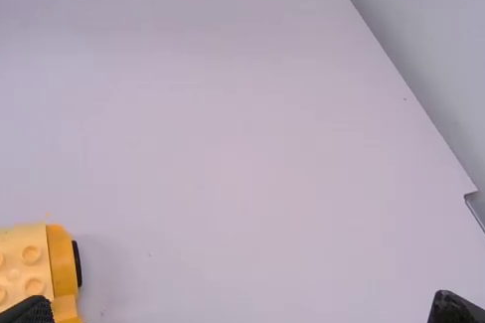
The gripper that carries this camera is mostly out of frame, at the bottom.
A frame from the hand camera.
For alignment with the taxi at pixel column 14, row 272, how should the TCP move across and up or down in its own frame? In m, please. 0.106 metres to the left / 0.049 metres down
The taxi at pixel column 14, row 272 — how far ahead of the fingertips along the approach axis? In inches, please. around 2.8 inches
